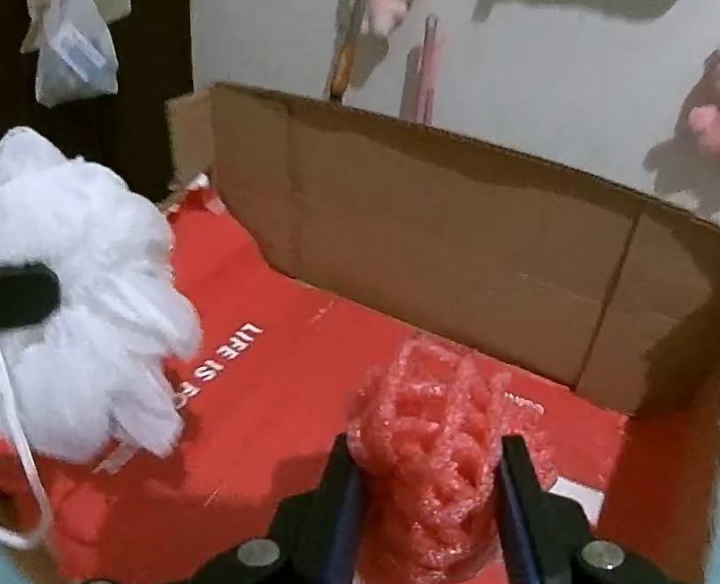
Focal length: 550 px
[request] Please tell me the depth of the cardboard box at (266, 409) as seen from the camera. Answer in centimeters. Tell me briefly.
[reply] 30.5 cm or so.
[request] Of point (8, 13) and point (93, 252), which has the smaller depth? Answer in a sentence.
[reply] Point (93, 252) is closer to the camera.
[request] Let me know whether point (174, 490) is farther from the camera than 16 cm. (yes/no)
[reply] yes
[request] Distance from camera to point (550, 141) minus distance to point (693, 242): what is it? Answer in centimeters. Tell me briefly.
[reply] About 82.9 cm further away.
